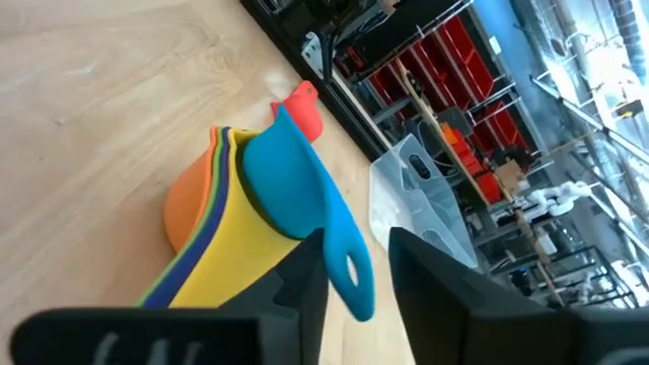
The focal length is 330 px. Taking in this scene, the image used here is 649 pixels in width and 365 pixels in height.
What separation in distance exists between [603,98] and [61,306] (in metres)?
5.03

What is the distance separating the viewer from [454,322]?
0.207ft

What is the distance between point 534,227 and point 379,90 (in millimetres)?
1991

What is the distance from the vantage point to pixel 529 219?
294.8cm

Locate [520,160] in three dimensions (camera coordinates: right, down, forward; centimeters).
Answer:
(212.3, -26.0, 357.3)

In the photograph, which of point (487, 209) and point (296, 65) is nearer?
point (296, 65)

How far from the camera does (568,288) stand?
4087 mm

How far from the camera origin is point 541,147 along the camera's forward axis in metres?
4.11

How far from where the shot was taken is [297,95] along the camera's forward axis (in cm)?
36.0

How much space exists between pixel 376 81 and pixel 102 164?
138.70 inches

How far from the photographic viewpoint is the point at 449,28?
11.543 ft

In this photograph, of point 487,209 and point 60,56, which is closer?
point 60,56

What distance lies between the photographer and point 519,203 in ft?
9.85

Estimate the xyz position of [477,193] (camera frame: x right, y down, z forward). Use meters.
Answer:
(1.498, 0.084, 3.256)

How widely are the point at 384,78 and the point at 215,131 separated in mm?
3494

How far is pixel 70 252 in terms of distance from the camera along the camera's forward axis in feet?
0.45

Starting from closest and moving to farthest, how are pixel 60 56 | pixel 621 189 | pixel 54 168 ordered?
pixel 54 168
pixel 60 56
pixel 621 189
